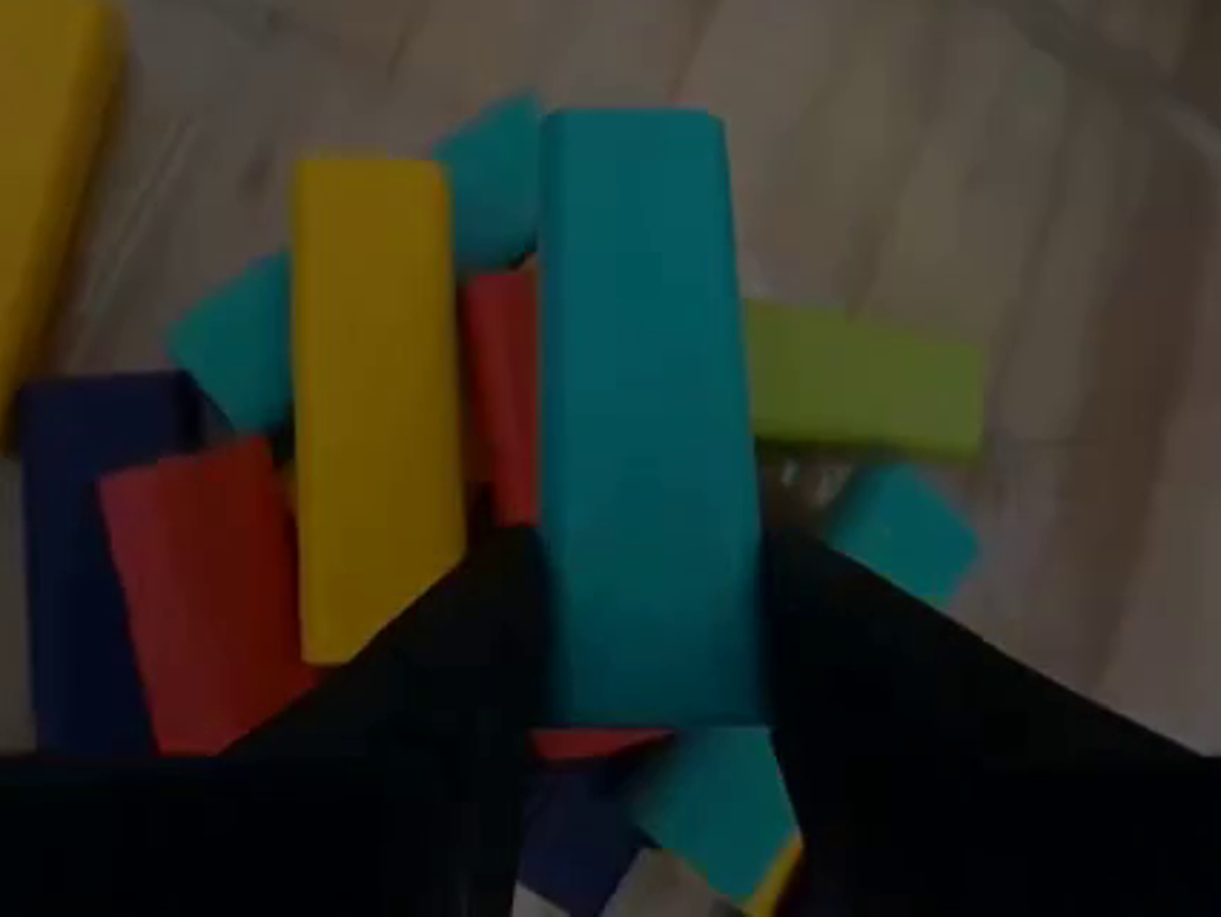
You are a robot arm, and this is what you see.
- Let's figure out how wide the blue block @ column 649, row 528 is. Give it in cm. Round it.
- 2 cm
- What's the camera's distance to the blue block @ column 649, row 528? Give it in cm. Round it.
- 10 cm
